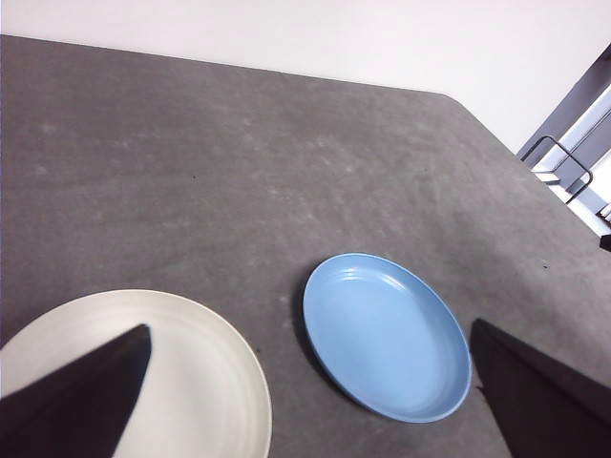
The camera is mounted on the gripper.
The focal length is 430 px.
How far is the spot at <62, 84> from where the picture was taken? Use a full sentence. From where the picture was taken, the spot at <62, 84> is about 56.0 cm away.
Measure how far the spot at <79, 280> and the spot at <38, 36> are from each other. Use a full sentence. The spot at <79, 280> and the spot at <38, 36> are 41.8 cm apart.
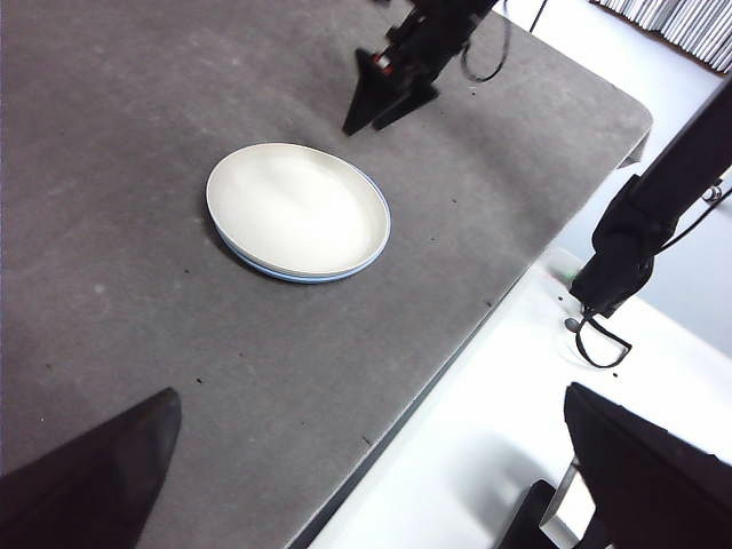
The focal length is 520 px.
How far is the spot at <352, 507> from where the picture was taken? Use a full sentence. From where the picture was taken, the spot at <352, 507> is about 43.2 cm away.
Measure how far the spot at <312, 240> and the spot at <622, 215> are from each other. Use a full sentence. The spot at <312, 240> and the spot at <622, 215> are 32.7 cm apart.
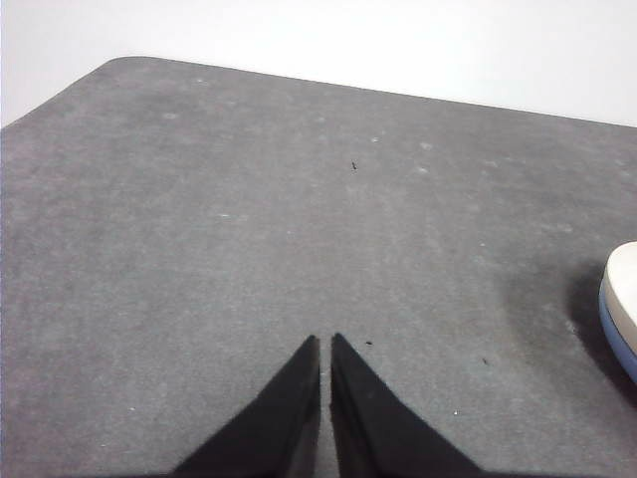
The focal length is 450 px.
How far is the spot at <407, 48> from where the picture was taken? Use a full sentence. From where the picture was taken, the spot at <407, 48> is about 68.0 cm away.
Measure how far the spot at <68, 390> and the spot at <407, 48> are from each other. Use a full sentence. The spot at <68, 390> and the spot at <407, 48> are 63.3 cm apart.
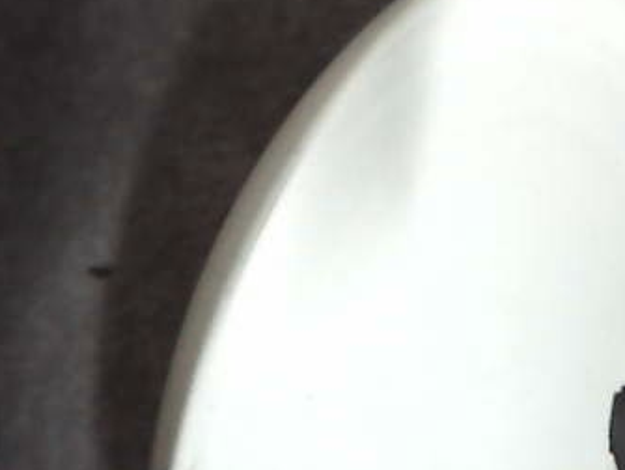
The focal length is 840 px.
How far is the spot at <38, 178> from where the picture was taken? Use a full sentence. From where the picture was taken, the spot at <38, 178> is about 12.3 cm away.
Measure how far the spot at <502, 467> and the spot at <545, 10> are from each other. Use a full sentence. The spot at <502, 467> and the spot at <545, 10> are 11.1 cm apart.
